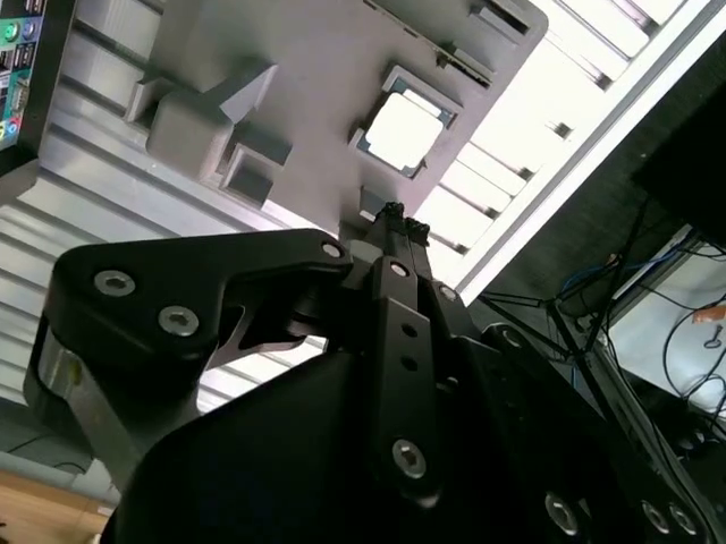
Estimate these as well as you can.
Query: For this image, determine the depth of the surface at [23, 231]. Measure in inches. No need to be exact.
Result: ~15 inches
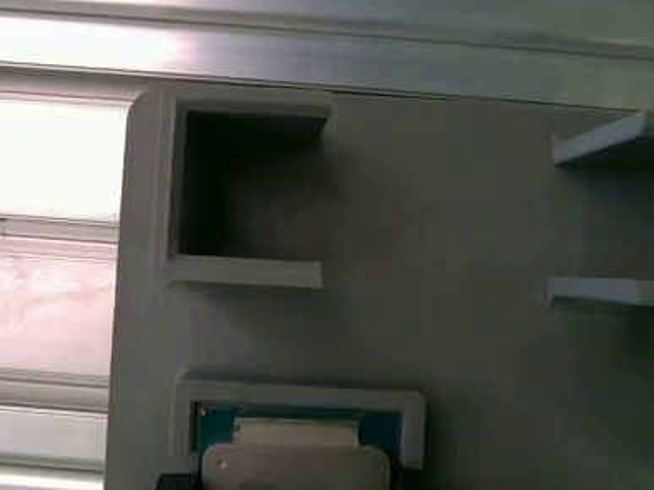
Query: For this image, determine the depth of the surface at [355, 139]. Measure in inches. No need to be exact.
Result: ~7 inches
